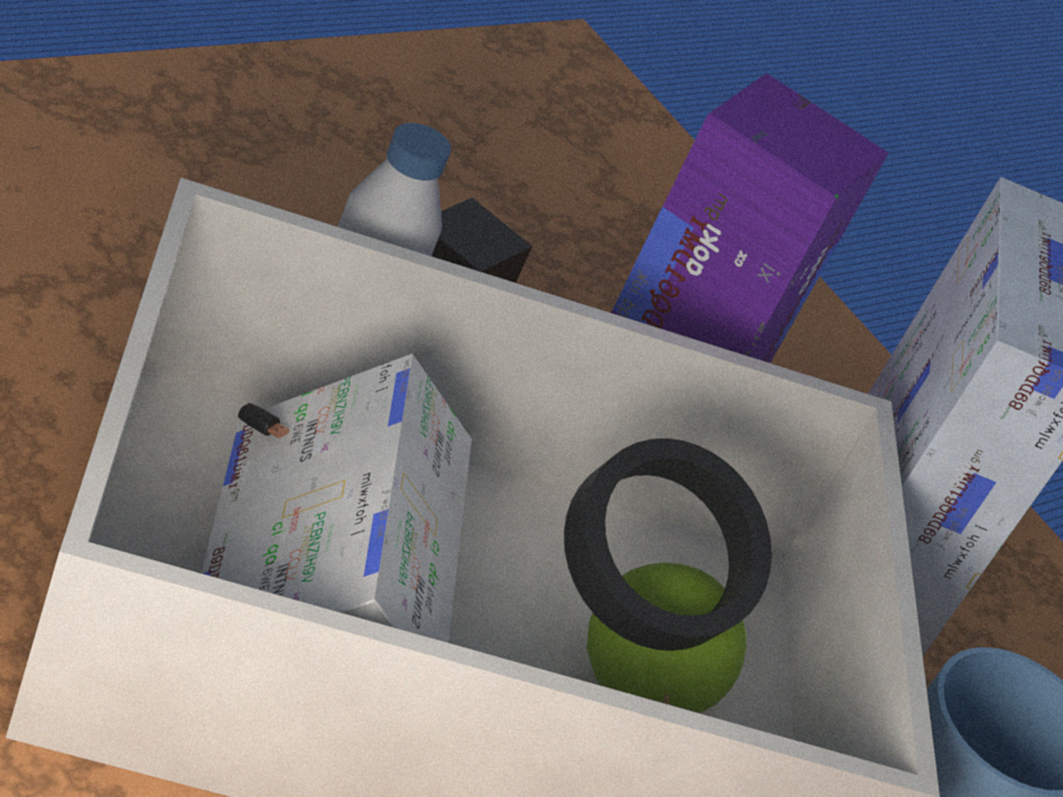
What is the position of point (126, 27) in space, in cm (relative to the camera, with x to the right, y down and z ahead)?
(-56.9, -52.2, 290.8)

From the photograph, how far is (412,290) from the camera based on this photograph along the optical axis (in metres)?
1.034

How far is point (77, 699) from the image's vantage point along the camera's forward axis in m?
0.866

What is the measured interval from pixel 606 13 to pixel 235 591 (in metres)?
2.686

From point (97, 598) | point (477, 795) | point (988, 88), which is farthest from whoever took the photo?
point (988, 88)

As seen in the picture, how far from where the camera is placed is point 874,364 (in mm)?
1312

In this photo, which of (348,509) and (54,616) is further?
(348,509)

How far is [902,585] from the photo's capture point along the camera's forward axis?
971 mm

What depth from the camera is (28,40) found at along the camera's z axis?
2.807 metres

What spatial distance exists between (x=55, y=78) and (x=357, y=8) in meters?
1.960

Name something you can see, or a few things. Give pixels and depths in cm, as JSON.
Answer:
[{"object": "plug", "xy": [261, 421], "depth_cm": 97.8}]

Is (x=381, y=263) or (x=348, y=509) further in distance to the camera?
(x=381, y=263)

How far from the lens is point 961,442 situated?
1.024 m

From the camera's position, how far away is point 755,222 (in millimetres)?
1077

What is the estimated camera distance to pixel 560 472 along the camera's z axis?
110.8 centimetres

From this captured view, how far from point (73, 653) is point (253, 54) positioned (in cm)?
57.8

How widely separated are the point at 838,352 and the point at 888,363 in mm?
122

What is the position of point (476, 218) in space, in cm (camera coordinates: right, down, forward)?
(-3.2, -10.4, 119.4)
